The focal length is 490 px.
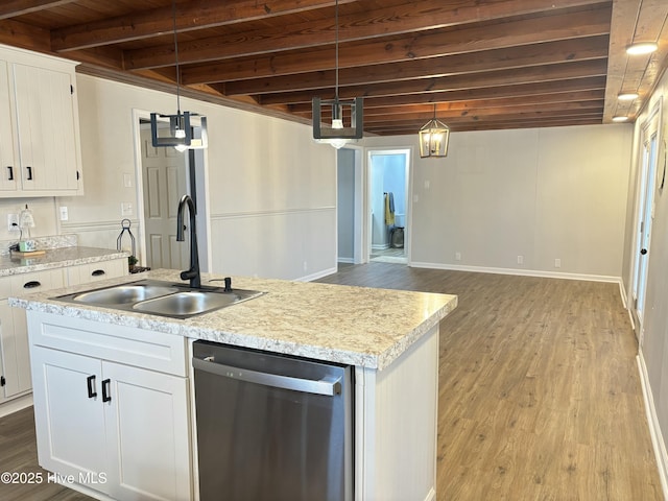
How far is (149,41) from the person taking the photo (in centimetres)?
376

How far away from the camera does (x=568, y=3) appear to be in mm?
2566

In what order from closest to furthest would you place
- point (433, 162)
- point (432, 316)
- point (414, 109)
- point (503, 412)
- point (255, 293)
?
point (432, 316) < point (255, 293) < point (503, 412) < point (414, 109) < point (433, 162)

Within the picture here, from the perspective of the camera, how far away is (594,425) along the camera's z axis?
2.89 meters

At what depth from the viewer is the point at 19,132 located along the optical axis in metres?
3.24

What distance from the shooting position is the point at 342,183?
8.97 meters

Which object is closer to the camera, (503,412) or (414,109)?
(503,412)

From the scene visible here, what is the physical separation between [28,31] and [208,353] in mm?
3077

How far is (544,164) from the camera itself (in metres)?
7.42

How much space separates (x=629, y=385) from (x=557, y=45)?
8.26 ft

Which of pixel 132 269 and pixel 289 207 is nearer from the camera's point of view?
pixel 132 269

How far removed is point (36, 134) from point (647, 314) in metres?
4.60

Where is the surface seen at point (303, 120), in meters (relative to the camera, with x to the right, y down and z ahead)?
(-0.43, -1.81, 6.76)

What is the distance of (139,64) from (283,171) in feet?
9.00

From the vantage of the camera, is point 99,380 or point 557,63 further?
point 557,63

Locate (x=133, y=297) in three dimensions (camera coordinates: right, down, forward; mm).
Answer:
(-982, 232, 2371)

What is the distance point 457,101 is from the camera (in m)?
5.69

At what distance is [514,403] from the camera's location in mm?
3188

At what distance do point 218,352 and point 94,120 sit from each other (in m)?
3.11

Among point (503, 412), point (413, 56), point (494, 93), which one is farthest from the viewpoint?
point (494, 93)

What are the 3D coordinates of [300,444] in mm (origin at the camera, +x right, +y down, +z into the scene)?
(-112, 638, 1600)

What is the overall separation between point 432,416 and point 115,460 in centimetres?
136

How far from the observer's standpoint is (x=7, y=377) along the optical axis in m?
2.95
